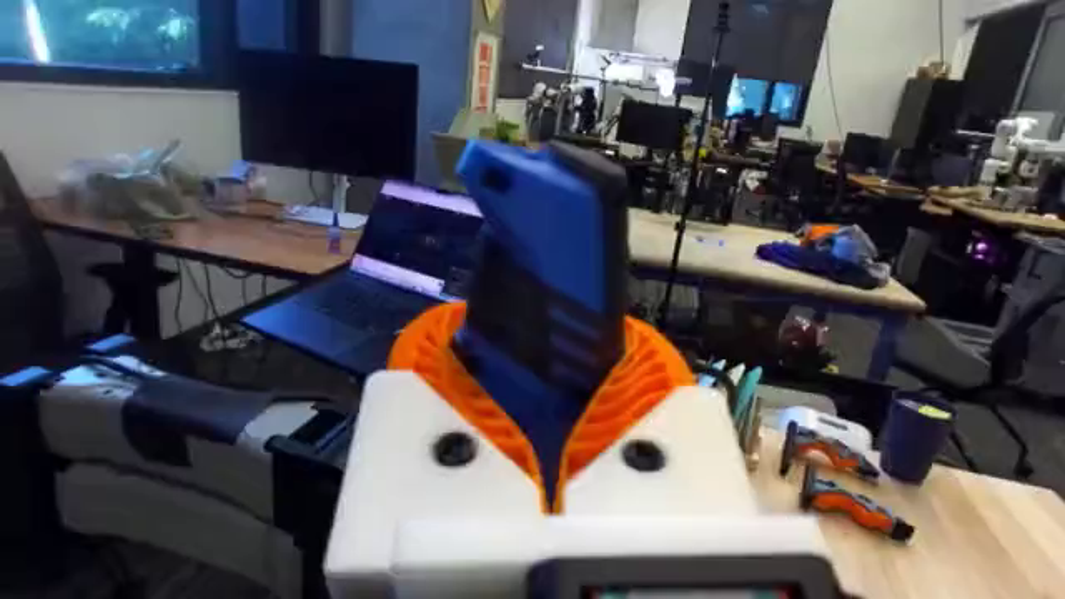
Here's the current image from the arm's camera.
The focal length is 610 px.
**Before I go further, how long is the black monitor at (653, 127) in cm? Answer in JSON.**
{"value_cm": 51.6}

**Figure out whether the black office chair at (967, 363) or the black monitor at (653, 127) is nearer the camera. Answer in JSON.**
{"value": "black office chair"}

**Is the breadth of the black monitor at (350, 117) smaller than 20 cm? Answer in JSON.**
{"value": false}

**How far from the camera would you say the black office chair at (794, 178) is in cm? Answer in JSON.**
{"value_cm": 601.9}

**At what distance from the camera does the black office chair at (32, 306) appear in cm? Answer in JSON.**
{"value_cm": 156.4}

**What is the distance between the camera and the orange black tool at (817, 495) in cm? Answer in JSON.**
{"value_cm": 69.5}

